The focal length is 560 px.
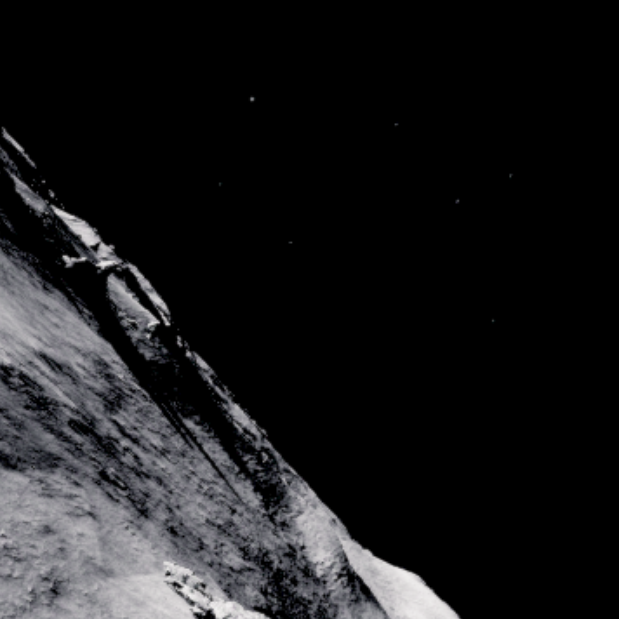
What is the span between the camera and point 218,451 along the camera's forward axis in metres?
60.0

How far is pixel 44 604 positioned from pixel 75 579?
1607mm

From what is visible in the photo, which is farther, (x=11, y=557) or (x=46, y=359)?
(x=46, y=359)

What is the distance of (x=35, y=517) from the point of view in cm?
1090

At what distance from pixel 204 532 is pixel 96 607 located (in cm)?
2180

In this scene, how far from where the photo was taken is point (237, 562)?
33298mm

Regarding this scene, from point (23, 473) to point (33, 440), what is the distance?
95.9 inches

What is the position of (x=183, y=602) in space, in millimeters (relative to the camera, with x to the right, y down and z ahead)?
(-3583, 8339, 14443)

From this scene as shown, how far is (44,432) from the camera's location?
1584cm

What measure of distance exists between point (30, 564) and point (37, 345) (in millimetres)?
19833

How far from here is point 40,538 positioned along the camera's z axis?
10.4 meters

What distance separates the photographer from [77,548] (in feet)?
37.4

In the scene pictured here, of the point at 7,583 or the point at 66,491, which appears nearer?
the point at 7,583

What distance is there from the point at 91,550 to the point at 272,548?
3858 cm

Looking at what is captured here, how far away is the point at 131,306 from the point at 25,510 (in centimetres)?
6257

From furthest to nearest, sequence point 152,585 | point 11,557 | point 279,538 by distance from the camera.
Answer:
point 279,538
point 152,585
point 11,557

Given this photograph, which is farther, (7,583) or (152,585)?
(152,585)

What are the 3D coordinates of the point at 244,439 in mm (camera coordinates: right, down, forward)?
(-9093, 17894, 73441)

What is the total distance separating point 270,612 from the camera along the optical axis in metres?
32.2

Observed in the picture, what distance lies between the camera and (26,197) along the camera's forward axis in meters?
58.3

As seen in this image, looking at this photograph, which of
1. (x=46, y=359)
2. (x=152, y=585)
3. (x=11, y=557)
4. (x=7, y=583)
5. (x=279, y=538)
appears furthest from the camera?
(x=279, y=538)

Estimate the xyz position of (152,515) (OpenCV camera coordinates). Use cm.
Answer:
(-646, 845, 2117)

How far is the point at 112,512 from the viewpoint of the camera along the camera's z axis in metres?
16.1
